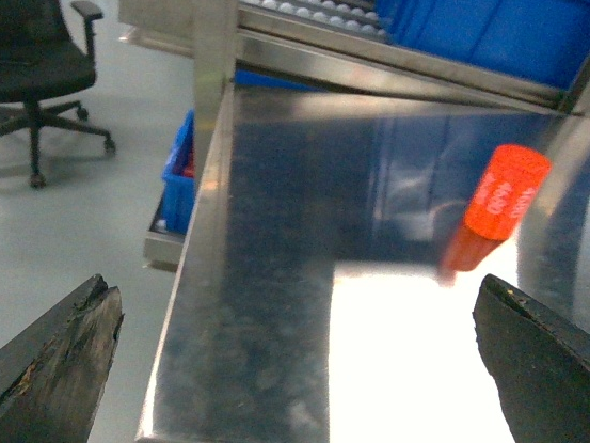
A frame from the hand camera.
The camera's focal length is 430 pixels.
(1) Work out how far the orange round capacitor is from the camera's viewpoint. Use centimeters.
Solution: 37.6 cm
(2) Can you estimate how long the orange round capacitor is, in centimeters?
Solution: 9.2 cm
